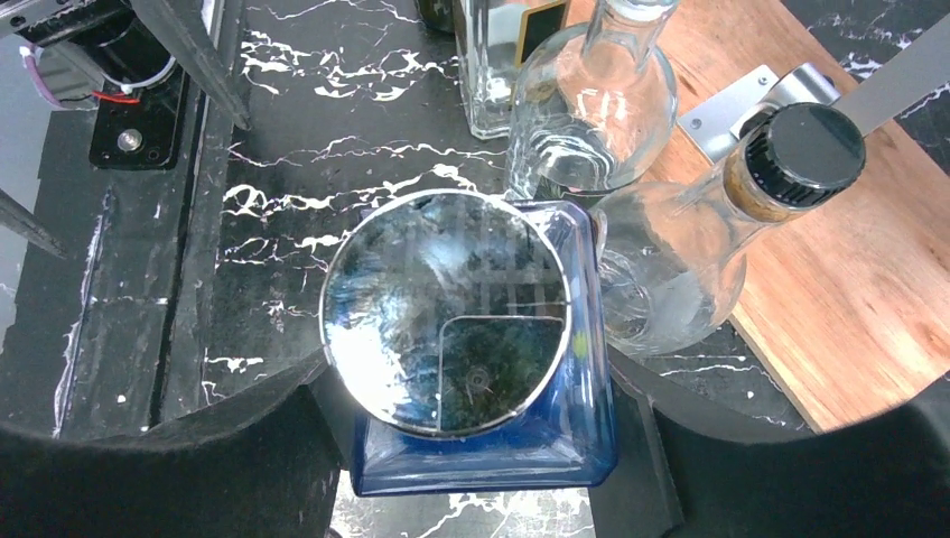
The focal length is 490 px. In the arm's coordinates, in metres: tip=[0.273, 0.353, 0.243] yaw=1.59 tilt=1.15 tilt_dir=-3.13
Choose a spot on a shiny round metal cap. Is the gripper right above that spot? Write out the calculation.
Shiny round metal cap: at (446, 313)
Spot straight below the gripper: (469, 336)
Error right in the picture ≈ -0.006 m
Error up in the picture ≈ -0.004 m
Picture right, in the arm's axes = (cos(yaw), sin(yaw)) = (cos(1.59), sin(1.59)) = (-0.019, 1.000)
Picture up, in the arm's axes = (-sin(yaw), cos(yaw)) = (-1.000, -0.019)
Move = error right × picture right + error up × picture up = -0.006 × (-0.019, 1.000) + (-0.004) × (-1.000, -0.019) = (0.004, -0.006) m
Target = tip + move = (0.273, 0.353) + (0.004, -0.006) = (0.277, 0.347) m
Length of the move = √(0.004² + (-0.006)²) = 0.007 m
Lined up (within 0.02 m)? 0.007 < 0.02, so yes
